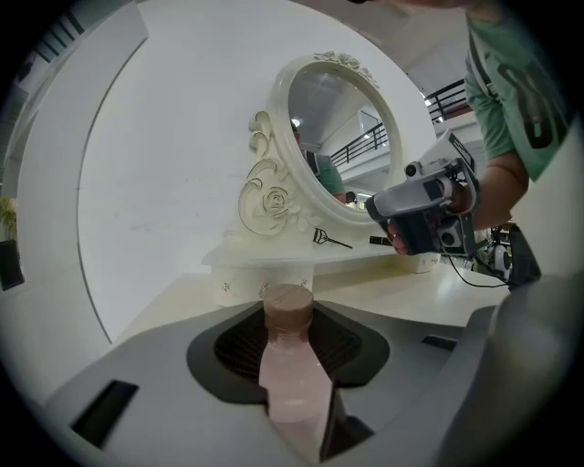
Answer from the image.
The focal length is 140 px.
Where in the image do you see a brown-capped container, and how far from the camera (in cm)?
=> (287, 307), 8.4 centimetres
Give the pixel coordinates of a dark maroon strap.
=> No dark maroon strap in view, so I can't say.
